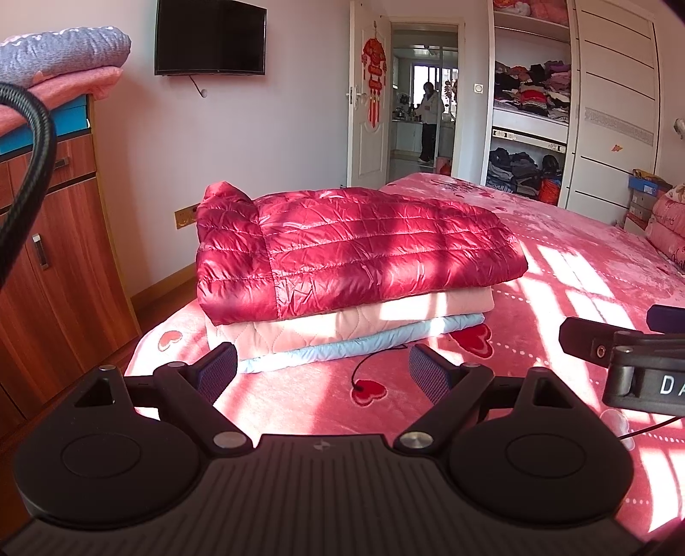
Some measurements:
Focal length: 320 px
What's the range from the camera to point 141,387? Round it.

It's 8 centimetres away.

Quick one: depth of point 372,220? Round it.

Approximately 43 centimetres.

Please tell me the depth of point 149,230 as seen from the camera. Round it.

126 centimetres from the camera.

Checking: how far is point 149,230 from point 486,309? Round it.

Around 133 centimetres, point to point.

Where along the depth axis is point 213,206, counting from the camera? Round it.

Depth: 43 centimetres.

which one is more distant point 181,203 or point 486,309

Probably point 181,203.

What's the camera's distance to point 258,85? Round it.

Estimated at 157 centimetres.

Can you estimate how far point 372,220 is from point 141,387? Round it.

That's roughly 38 centimetres.

